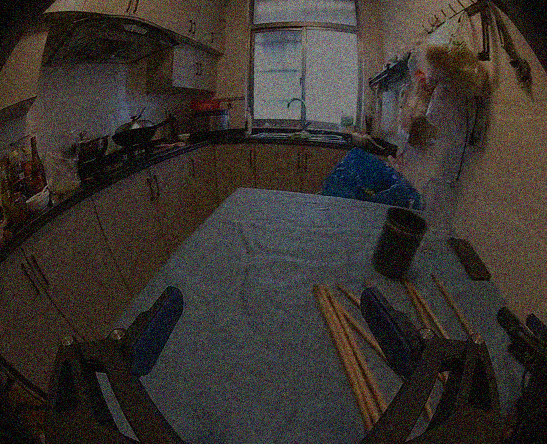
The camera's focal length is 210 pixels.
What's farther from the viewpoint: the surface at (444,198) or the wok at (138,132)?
The wok at (138,132).

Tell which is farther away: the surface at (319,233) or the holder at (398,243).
The surface at (319,233) lies farther out.

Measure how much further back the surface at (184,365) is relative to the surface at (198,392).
The surface at (184,365) is farther by 1.0 inches.

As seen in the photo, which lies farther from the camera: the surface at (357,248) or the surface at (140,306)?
My answer is the surface at (357,248).

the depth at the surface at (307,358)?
The camera is 8.0 inches from the surface at (307,358).

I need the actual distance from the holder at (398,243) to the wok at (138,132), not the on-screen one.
The distance is about 53.9 inches.

